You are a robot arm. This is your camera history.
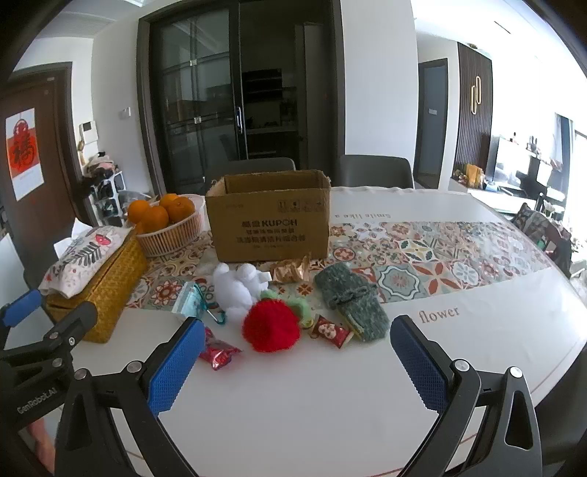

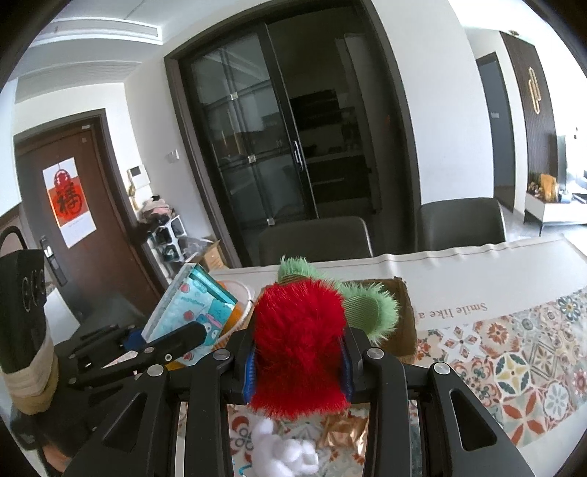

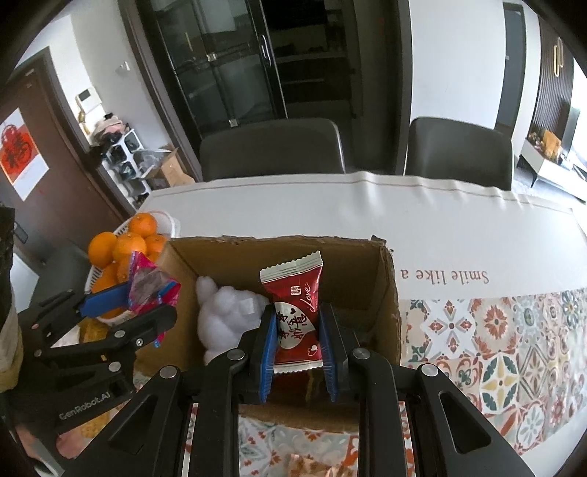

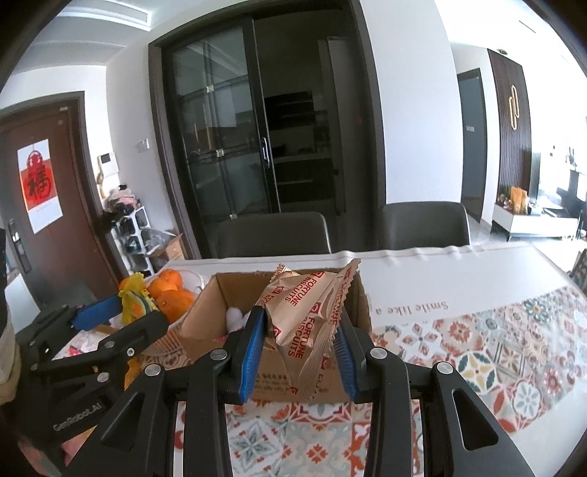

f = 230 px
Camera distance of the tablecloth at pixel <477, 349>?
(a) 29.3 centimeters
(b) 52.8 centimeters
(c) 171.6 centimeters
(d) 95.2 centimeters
(a)
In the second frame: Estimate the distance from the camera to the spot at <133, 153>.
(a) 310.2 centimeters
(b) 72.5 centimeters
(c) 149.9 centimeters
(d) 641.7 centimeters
(c)
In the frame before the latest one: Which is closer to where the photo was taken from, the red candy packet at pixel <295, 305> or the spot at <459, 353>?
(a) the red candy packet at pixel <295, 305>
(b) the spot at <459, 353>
(a)
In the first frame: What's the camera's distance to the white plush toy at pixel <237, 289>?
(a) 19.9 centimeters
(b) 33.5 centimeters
(b)
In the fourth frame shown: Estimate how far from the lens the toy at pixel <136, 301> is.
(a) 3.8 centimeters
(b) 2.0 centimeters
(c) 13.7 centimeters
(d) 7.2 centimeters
(c)
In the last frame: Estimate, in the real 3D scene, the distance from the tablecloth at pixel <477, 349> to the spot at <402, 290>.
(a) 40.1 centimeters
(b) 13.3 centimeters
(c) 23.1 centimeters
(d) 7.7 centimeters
(c)
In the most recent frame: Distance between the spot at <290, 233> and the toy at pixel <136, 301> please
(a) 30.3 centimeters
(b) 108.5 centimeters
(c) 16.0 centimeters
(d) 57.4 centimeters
(d)
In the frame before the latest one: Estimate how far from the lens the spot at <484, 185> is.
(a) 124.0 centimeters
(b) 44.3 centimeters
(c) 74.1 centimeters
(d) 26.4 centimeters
(b)
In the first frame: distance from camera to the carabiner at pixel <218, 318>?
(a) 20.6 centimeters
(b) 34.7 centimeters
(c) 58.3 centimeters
(b)
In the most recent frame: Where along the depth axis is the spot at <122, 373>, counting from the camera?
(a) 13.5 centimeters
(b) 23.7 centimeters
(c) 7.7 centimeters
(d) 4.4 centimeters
(c)
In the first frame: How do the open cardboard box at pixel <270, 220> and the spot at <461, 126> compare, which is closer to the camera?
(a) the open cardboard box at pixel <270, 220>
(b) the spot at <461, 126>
(a)
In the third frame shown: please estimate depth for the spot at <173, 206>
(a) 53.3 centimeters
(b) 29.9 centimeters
(a)
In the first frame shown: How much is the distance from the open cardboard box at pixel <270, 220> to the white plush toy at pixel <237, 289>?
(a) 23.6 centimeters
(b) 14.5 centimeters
(b)
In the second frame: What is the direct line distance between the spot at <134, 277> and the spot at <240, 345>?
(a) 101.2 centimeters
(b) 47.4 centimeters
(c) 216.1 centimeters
(c)
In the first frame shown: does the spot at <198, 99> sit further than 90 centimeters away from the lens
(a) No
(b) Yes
(b)
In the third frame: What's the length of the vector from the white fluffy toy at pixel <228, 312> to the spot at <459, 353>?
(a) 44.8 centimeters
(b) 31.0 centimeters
(b)
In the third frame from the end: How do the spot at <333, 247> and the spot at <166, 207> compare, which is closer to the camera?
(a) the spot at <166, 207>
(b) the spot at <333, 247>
(b)
